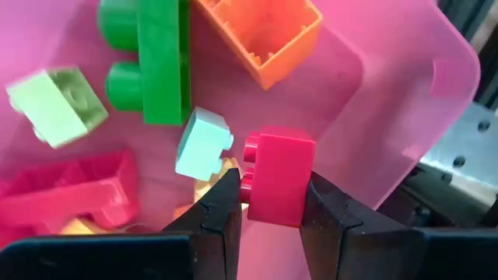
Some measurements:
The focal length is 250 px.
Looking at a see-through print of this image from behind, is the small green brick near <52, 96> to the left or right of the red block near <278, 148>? Right
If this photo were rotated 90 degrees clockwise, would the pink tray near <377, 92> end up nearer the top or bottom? Bottom
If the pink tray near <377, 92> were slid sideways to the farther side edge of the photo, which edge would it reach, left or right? Left
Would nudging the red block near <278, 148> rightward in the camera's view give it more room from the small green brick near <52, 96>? Yes
